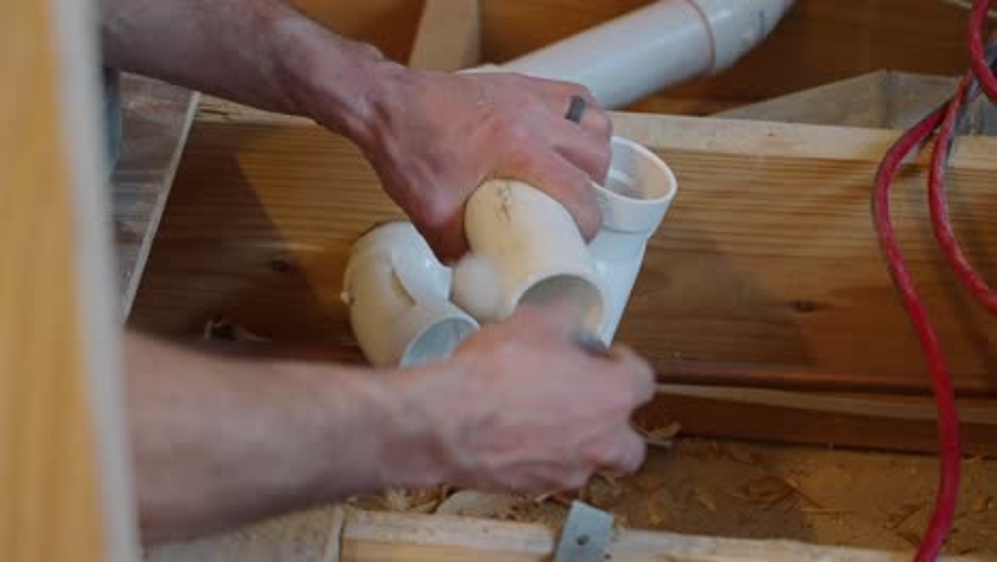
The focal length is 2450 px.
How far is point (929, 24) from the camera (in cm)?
145.2
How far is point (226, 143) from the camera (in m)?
1.188
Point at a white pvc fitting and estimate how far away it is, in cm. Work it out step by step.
Location: (629, 222)
Endpoints: (606, 341), (642, 147)
Size in the image = √((642 − 606)² + (341 − 147)²) = 197 px
Actual size ≈ 8.5 cm
Distance = focal length × actual size / size in the image = 2450 × 8.5 / 197 = 105.7 cm
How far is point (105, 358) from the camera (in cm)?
67.5
